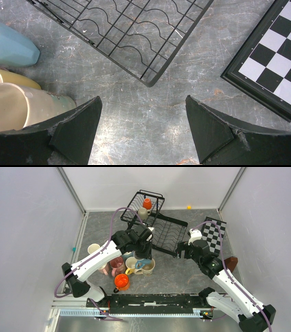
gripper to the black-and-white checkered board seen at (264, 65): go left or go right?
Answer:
Right!
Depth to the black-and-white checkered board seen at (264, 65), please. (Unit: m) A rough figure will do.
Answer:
0.28 m from the camera.
